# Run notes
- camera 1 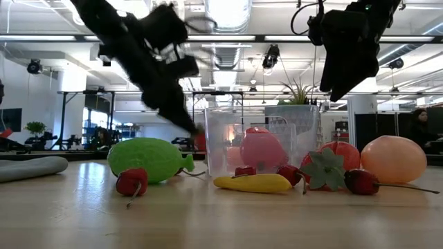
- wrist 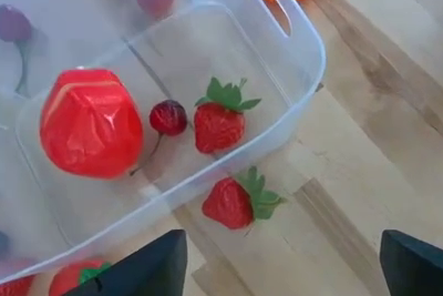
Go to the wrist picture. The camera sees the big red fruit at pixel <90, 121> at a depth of 191 millimetres.
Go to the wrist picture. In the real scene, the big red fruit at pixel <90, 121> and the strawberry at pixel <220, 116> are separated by 71 millimetres, point to point.
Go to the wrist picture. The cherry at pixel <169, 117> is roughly 24 millimetres across.
